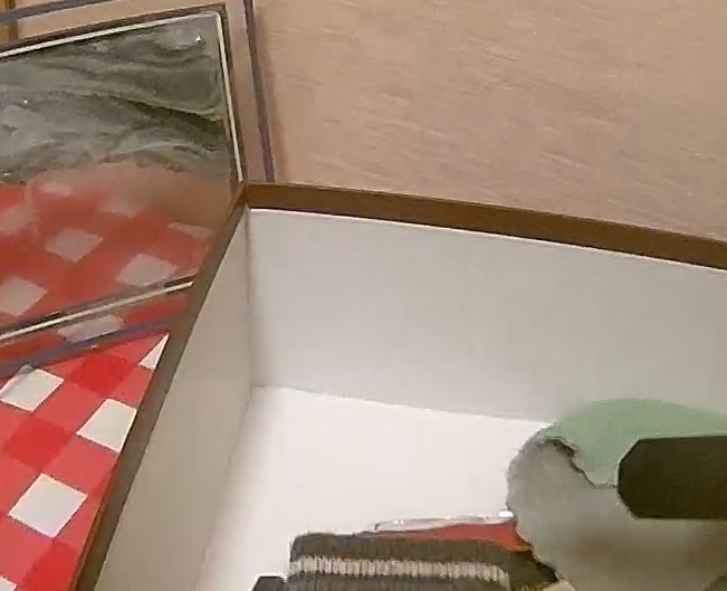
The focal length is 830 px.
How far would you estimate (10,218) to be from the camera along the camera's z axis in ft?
1.24

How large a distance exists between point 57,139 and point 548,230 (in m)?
0.23

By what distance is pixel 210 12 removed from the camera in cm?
39.3

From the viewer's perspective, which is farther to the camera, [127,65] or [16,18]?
[127,65]

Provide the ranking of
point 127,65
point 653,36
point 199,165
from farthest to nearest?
1. point 199,165
2. point 127,65
3. point 653,36

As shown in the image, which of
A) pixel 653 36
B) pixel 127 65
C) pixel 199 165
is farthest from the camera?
pixel 199 165

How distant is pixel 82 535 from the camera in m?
0.33

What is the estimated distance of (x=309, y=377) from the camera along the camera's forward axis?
39.7cm

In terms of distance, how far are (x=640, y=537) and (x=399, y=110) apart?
0.805 ft

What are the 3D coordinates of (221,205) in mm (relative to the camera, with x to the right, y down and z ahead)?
(-73, -48, 427)

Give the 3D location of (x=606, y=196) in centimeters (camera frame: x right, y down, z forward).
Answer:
(12.0, -5.1, 40.1)

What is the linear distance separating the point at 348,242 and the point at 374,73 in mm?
122

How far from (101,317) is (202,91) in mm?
127

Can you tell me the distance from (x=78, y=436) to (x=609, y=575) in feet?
0.81

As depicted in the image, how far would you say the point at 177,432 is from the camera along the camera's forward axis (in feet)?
0.88

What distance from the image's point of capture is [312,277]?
36.1cm

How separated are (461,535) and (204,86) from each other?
247 millimetres

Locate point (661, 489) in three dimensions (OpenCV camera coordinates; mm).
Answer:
(65, 41, 169)

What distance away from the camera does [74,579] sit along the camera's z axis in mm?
192

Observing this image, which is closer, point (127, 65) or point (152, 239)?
point (127, 65)

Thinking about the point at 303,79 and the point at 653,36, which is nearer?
the point at 653,36

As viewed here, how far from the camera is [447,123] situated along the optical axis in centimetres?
42.2

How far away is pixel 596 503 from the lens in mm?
332
